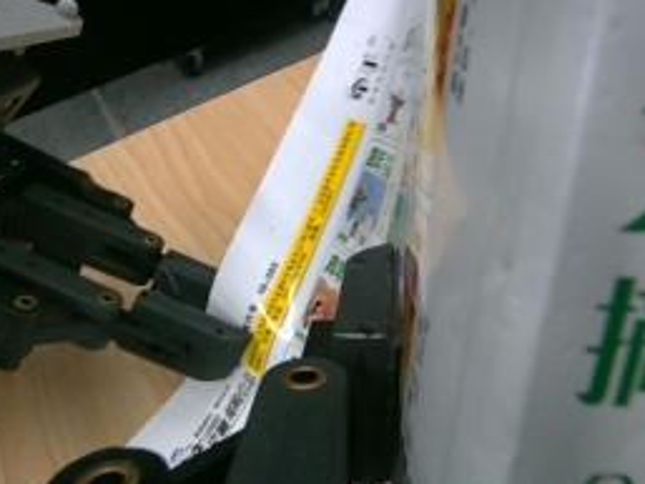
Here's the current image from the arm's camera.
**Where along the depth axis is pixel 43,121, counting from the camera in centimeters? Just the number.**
148.1

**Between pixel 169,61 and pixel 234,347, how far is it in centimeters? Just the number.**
151.9

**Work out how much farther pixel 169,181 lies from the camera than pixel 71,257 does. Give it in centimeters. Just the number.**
13.3

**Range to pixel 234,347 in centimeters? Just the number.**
19.4

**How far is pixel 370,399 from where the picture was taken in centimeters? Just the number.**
8.2

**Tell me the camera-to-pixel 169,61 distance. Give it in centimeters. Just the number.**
156.6

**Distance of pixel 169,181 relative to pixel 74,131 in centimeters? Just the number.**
122.2

